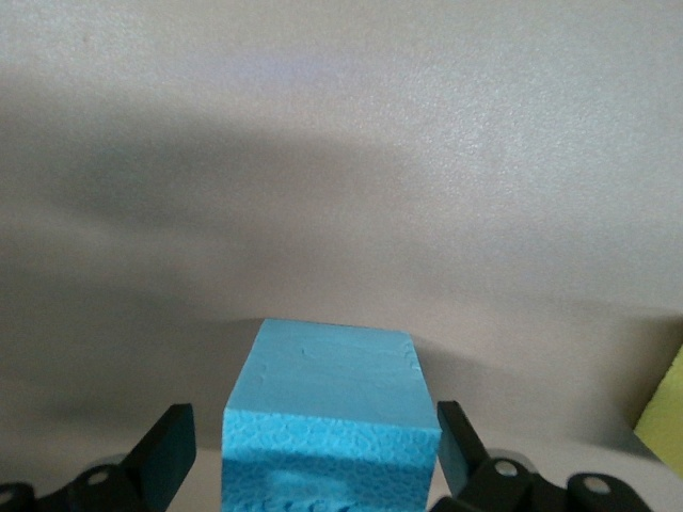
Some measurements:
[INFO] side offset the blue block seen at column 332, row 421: Right: 0.3 inches
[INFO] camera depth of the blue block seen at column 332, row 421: 4.2 inches
